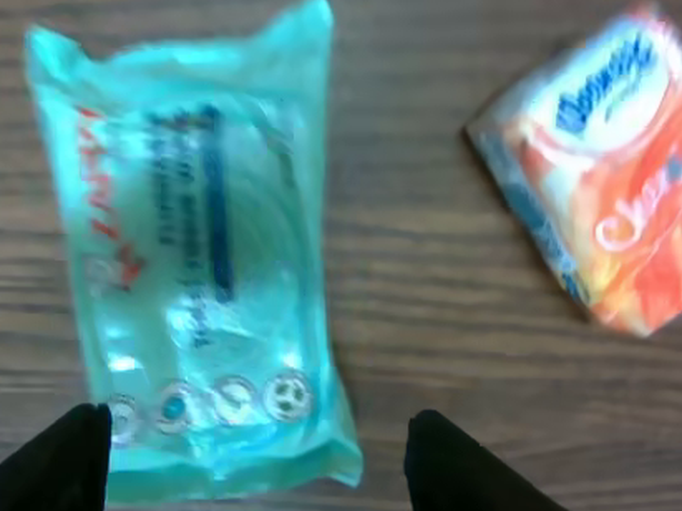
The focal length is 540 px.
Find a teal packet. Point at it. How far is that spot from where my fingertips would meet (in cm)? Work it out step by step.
Where the fingertips would meet: at (261, 435), depth ≈ 9.5 cm
Teal packet: at (201, 241), depth ≈ 13.5 cm
Ahead = object depth - fingertip depth = 13.5 - 9.5 = 4.0 cm
Right of the fingertips ≈ -1.5 cm
Down from the fingertips ≈ -3.4 cm
Straight-line distance = √(ahead² + right² + down²) = √(4.0² + (-1.5)² + (-3.4)²) = 5.5 cm
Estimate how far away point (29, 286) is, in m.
0.155
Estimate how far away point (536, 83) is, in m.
0.141
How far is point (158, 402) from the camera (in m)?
0.140
